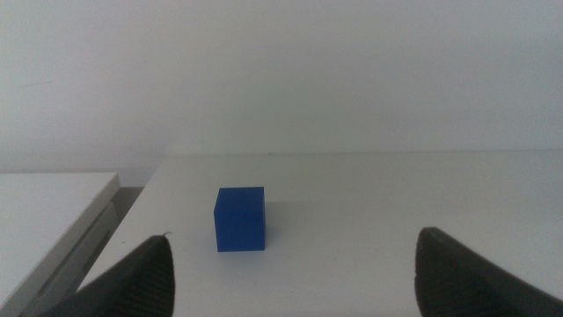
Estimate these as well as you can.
Question: Wider than 3 centimetres? I mean the blue cube at pixel column 241, row 218. Reply YES or NO.
Answer: YES

